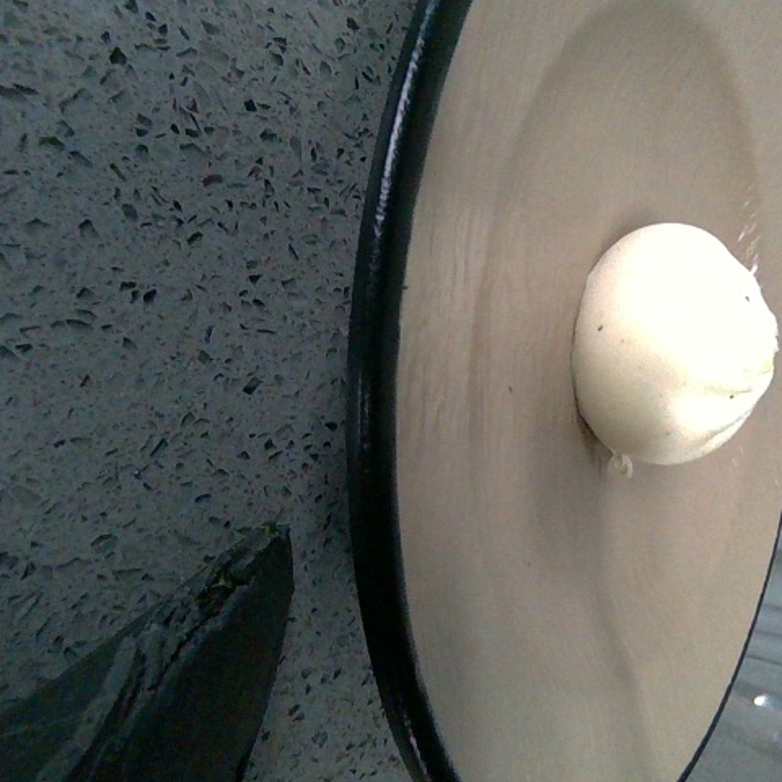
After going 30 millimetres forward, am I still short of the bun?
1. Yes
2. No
1

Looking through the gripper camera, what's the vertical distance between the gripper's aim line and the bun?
Up: 12 millimetres.

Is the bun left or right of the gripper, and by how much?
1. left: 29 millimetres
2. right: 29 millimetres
2

